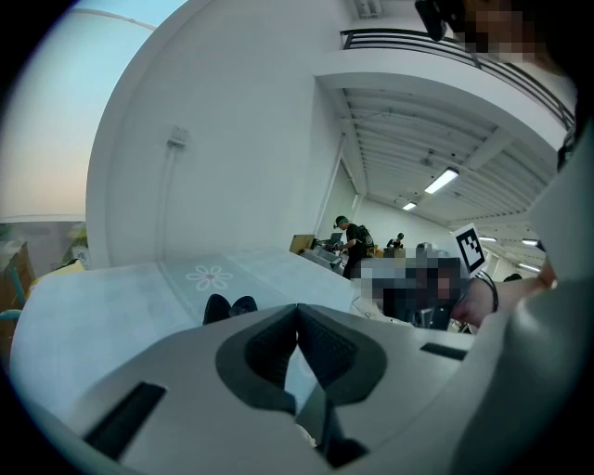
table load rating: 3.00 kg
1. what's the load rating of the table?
3.00 kg
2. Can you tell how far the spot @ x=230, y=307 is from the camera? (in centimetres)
32.6cm
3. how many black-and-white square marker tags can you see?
there's just one marker tag.
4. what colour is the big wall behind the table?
the wall is white.
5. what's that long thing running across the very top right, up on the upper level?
it's a dark railing along the edge of the upper level.
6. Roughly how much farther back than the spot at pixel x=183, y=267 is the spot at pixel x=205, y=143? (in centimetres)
15.0cm
